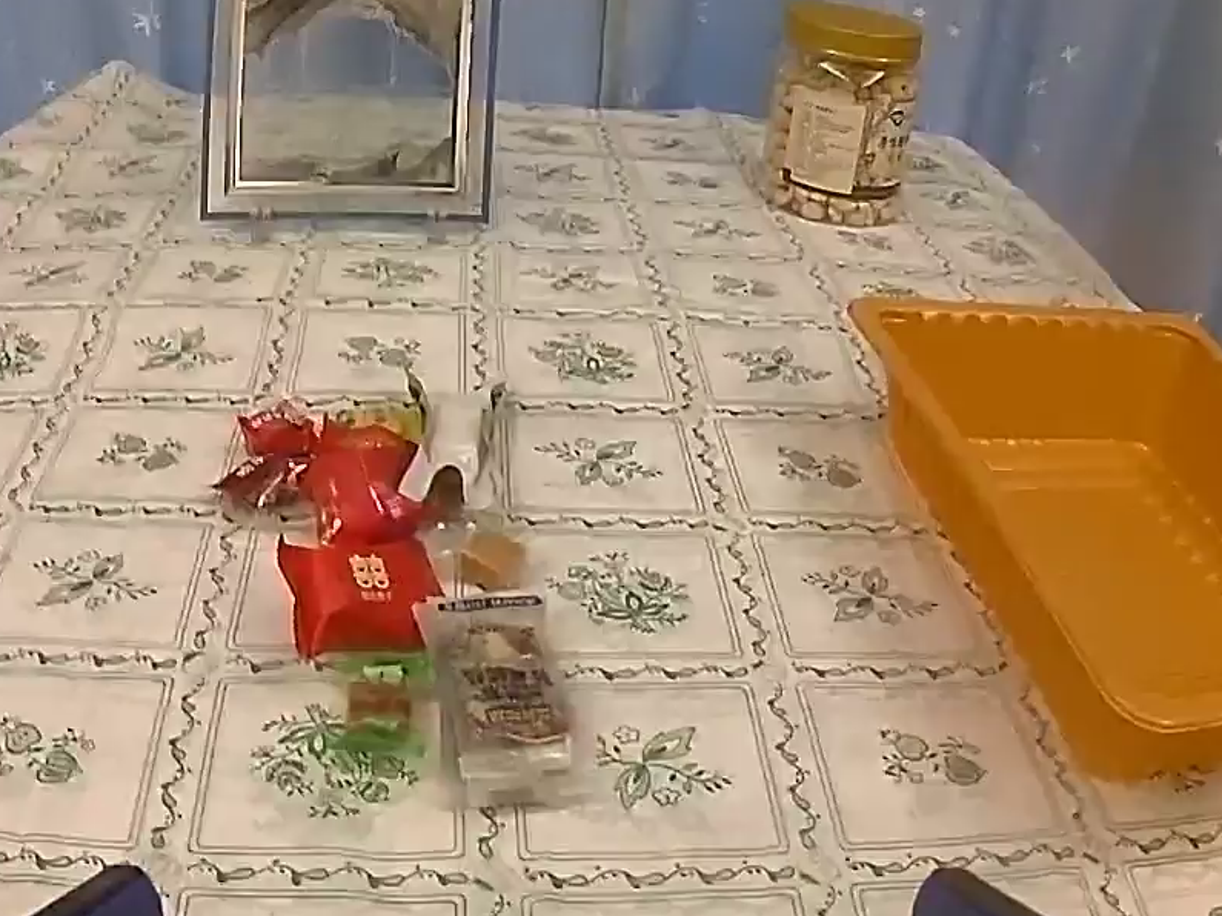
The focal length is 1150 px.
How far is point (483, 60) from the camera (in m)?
0.630
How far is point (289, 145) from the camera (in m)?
0.638
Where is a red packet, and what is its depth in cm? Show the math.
Location: (358, 594)
Opposite edges: (358, 544), (361, 651)
Span in the image = sqrt((361 - 358)^2 + (651 - 544)^2) = 107 px
Physical span: about 3.8 cm
Distance = focal length * physical span / span in the image = 1150 * 3.8 / 107 = 40.8 cm
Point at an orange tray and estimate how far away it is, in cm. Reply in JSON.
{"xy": [1204, 594], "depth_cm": 46.5}
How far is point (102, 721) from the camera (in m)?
0.368
